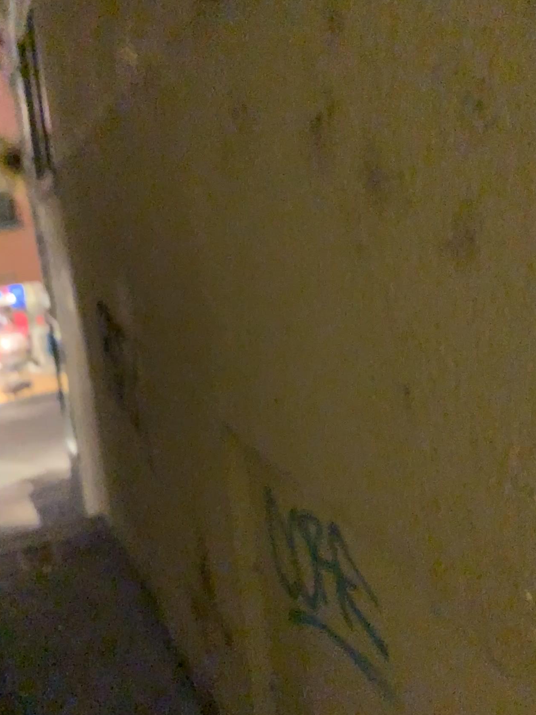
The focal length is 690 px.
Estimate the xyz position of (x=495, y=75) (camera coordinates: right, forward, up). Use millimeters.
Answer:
(279, 839, 344)

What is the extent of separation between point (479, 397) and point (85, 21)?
2.92 metres

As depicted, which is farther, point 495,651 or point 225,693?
point 225,693

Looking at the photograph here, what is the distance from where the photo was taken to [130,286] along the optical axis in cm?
319

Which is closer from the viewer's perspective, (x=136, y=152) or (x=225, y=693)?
(x=136, y=152)

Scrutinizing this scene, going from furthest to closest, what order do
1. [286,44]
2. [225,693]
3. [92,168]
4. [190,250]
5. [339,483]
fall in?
1. [92,168]
2. [225,693]
3. [190,250]
4. [339,483]
5. [286,44]

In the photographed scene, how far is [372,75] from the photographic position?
1.08 metres

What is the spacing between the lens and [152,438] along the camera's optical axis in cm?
340

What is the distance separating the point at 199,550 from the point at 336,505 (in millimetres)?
1535

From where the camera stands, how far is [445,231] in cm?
98

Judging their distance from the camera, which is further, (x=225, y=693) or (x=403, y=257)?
(x=225, y=693)

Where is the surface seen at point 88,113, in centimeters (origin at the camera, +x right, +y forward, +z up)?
(-88, 340, 119)

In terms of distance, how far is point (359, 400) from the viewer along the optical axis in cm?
131

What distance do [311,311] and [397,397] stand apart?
34 centimetres

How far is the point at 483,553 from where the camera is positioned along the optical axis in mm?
1027

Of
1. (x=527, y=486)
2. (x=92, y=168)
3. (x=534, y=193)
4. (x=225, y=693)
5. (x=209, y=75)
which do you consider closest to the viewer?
(x=534, y=193)

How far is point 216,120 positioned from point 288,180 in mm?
442

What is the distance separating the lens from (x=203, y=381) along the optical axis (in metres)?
2.31

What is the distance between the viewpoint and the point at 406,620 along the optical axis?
141 cm

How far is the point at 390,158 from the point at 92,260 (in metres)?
3.46

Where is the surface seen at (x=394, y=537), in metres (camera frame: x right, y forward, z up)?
(0.24, 1.30, -0.34)

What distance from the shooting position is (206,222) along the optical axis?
197cm

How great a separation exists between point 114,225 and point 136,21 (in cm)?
118
